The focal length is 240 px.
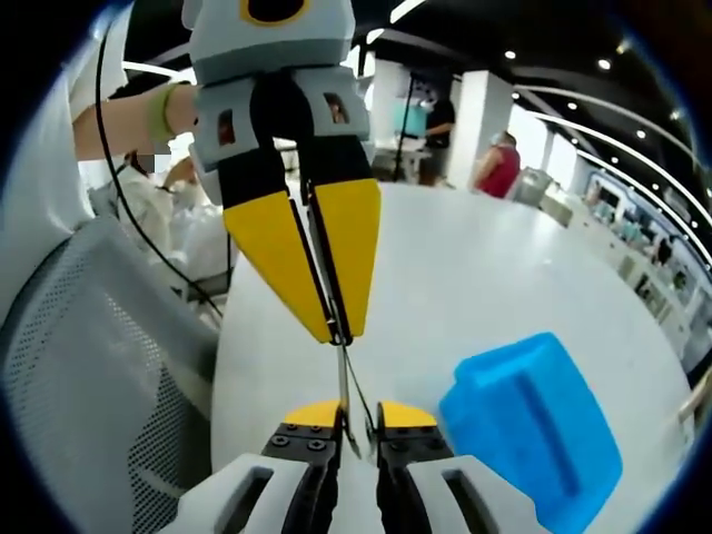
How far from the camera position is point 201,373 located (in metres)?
0.171

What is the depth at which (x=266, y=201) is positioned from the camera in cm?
6.5

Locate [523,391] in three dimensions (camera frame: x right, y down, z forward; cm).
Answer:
(15.7, 10.1, 16.9)

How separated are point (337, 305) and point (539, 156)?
549.5cm

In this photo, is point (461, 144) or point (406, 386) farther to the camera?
point (461, 144)

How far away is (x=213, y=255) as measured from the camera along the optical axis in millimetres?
697

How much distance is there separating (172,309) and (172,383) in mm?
66

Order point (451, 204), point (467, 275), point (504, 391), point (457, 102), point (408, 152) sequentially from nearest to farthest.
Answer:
1. point (504, 391)
2. point (467, 275)
3. point (451, 204)
4. point (408, 152)
5. point (457, 102)

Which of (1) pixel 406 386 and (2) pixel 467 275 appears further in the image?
(2) pixel 467 275

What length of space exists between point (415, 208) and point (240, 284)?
1.355 feet

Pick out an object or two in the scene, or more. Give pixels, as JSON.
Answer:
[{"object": "thin tweezers", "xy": [342, 373]}]

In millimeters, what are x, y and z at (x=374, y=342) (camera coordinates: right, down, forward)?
(14, 52, 213)

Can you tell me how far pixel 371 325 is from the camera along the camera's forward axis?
0.229m

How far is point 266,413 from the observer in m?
0.148

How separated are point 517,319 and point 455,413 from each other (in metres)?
0.182

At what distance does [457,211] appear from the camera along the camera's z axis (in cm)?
54.5

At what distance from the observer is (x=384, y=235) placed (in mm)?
386

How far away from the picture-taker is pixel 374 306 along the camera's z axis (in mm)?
250
